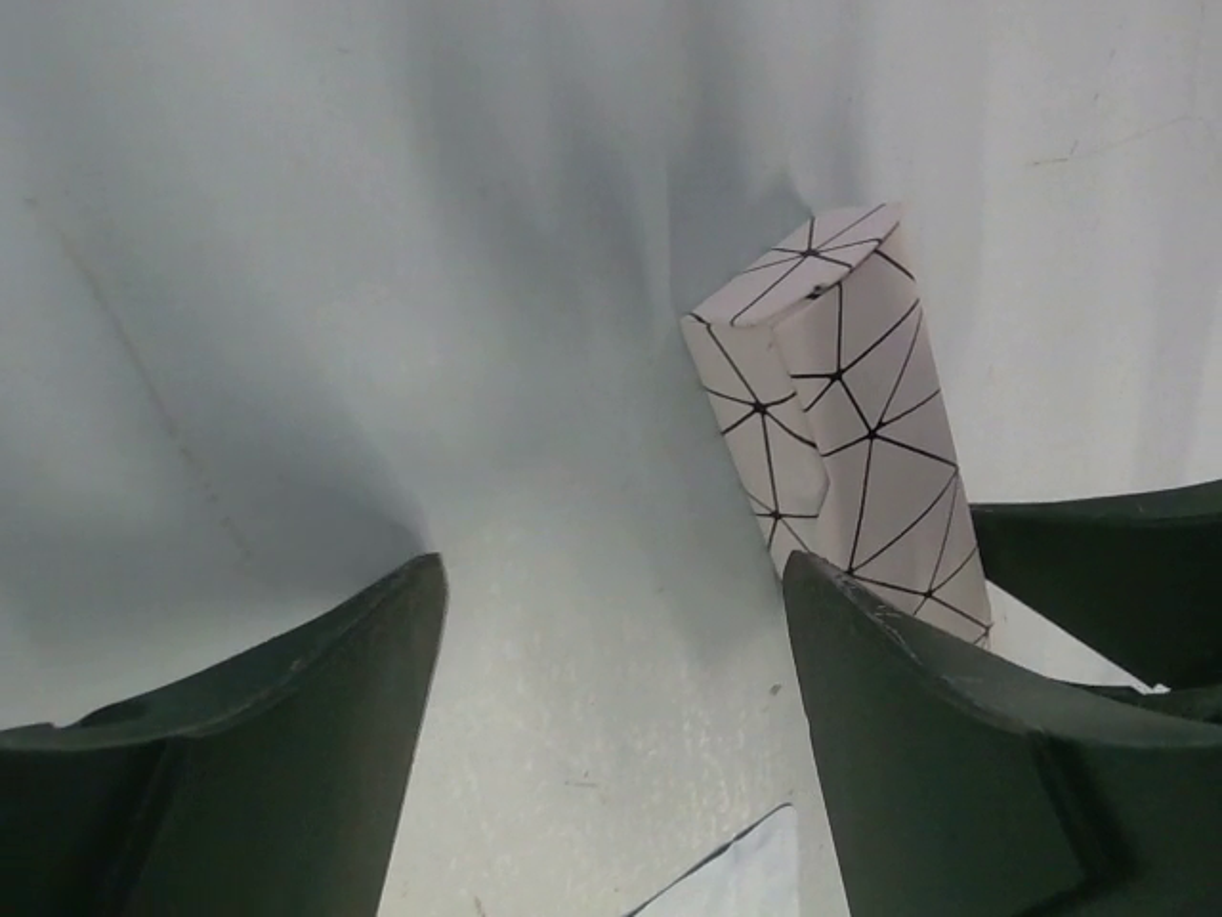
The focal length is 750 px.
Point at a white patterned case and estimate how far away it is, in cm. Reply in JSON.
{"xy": [812, 354], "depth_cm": 16.5}
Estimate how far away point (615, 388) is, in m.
0.170
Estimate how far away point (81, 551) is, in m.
0.116
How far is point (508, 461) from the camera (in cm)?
15.8
